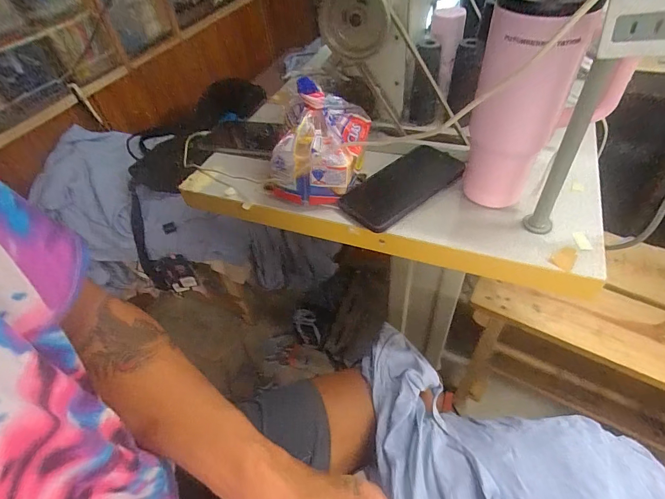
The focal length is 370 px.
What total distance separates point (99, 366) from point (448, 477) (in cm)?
36.7

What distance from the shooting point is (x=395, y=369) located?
519 mm

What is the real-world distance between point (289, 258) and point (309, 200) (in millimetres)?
545

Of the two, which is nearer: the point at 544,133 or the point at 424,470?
the point at 544,133

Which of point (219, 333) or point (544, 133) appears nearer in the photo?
point (544, 133)

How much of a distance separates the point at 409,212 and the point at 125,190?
26.55 inches

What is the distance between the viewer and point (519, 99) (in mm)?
352

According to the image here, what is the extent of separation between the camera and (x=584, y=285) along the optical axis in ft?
1.236

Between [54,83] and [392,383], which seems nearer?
[392,383]

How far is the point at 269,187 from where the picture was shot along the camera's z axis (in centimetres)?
49.7

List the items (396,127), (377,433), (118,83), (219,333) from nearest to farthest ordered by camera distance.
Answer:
(377,433) → (396,127) → (118,83) → (219,333)

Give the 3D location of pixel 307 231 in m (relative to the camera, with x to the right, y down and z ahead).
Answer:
(-0.034, -0.025, 0.496)

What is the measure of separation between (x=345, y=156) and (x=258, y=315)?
2.908 ft

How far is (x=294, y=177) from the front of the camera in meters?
0.456

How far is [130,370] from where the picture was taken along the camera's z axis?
304mm

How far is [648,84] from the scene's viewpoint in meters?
0.597

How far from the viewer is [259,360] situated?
1148mm

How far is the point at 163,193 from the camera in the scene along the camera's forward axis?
829mm

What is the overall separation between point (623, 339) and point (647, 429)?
36.4cm

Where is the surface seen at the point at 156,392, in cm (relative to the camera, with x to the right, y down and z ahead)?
(-14.3, 11.6, 30.1)

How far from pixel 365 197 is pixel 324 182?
2.35 inches

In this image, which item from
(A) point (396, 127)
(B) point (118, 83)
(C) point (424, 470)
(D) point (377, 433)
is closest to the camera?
(C) point (424, 470)

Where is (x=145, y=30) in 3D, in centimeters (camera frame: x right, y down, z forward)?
(-50.9, -59.8, 100.9)
